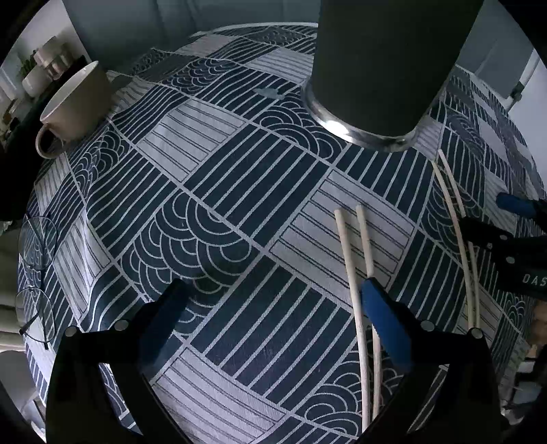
depth of pixel (229, 385) = 3.7 inches
depth excess of pixel (331, 158) over pixel (331, 341) = 1.6 inches
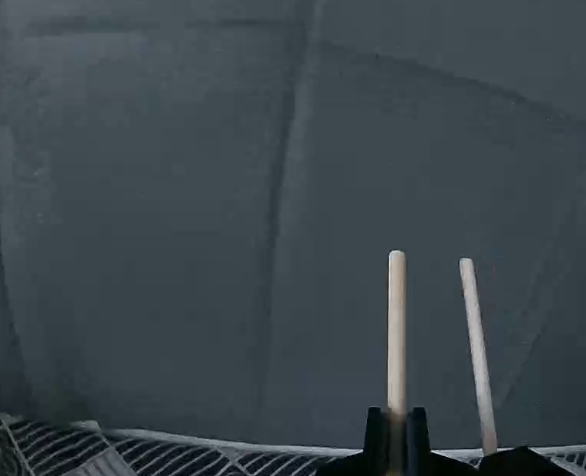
depth of pixel (302, 399) = 13.8 inches
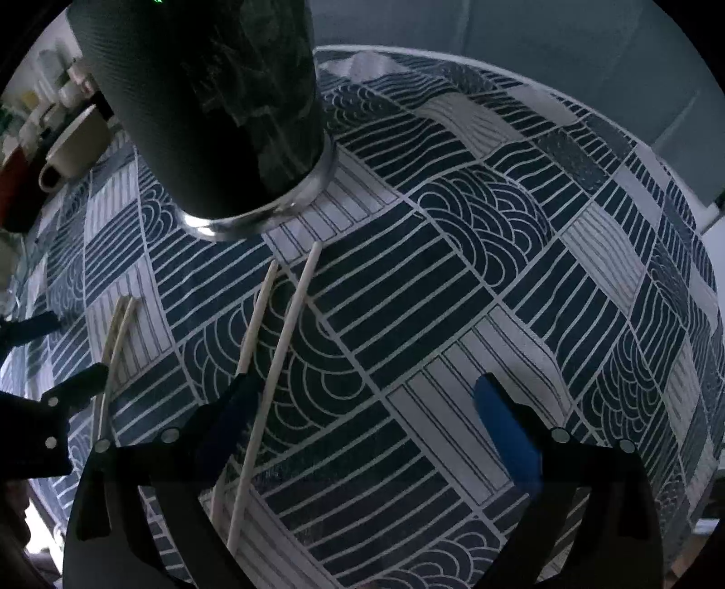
depth of pixel (161, 202) = 6.3 inches
